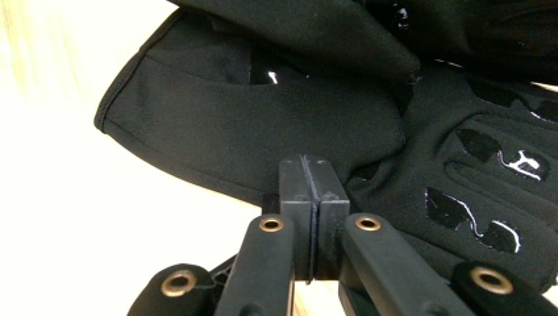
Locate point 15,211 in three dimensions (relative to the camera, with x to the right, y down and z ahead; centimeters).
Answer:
(-11.0, 2.2, 11.8)

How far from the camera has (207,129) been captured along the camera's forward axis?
4.92 inches

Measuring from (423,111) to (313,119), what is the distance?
0.186 ft

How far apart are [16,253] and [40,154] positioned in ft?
0.143

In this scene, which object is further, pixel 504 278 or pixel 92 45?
pixel 92 45

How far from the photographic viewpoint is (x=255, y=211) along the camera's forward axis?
0.330ft

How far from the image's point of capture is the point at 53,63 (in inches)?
6.06

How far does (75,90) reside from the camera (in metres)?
0.145

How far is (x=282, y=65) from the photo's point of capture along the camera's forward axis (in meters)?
0.152

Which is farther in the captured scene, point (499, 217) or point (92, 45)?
point (92, 45)

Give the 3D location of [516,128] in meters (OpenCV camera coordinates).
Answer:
(0.112, -0.014, 0.134)

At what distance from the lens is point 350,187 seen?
11.3 cm

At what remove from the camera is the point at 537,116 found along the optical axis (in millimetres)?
135

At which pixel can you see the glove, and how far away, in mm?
(263, 132), 128 mm

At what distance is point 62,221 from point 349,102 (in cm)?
13.6

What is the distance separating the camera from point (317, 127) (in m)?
0.130

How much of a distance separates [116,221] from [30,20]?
0.146 m

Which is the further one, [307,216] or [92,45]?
[92,45]
